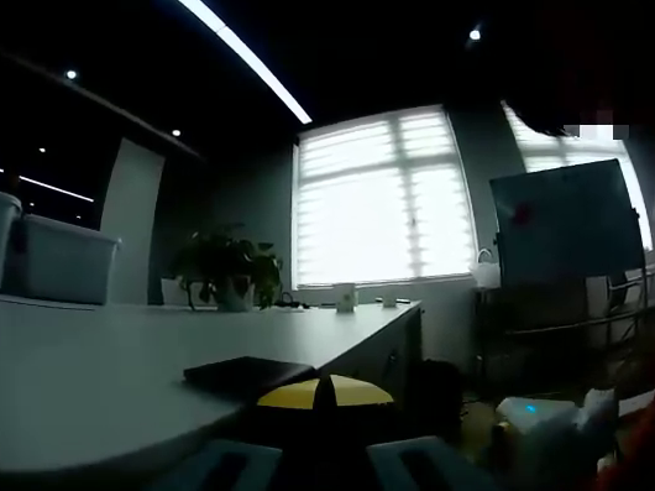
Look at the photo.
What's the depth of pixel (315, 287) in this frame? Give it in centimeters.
241.8 cm.
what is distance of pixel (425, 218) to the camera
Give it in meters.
Pixel (425, 218) sits about 2.204 m away.
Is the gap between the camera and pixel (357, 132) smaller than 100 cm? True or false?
false
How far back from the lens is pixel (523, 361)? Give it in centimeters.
Somewhere near 126.1 cm.
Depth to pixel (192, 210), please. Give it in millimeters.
Depth: 3425 mm.
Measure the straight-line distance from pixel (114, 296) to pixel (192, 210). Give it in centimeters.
My estimate is 171.8 cm.
